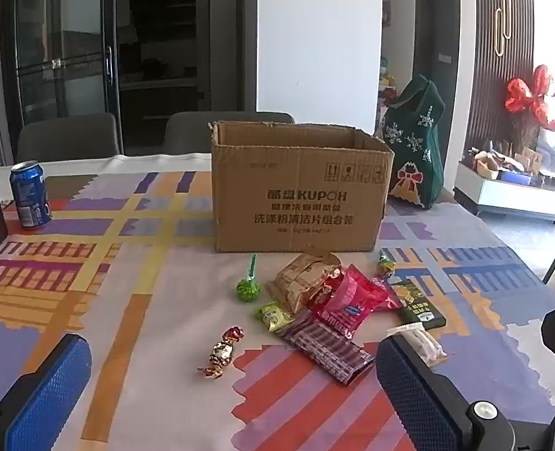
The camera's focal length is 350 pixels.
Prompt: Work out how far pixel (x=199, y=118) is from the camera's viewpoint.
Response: 902 millimetres

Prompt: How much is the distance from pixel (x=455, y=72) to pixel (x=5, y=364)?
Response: 3496 millimetres

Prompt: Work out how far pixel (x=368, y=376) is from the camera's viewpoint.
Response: 286 millimetres

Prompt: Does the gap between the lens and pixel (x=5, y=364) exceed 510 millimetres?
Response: no

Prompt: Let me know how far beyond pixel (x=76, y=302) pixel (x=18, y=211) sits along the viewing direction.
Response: 121 millimetres

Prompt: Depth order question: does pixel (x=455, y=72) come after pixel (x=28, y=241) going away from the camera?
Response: yes

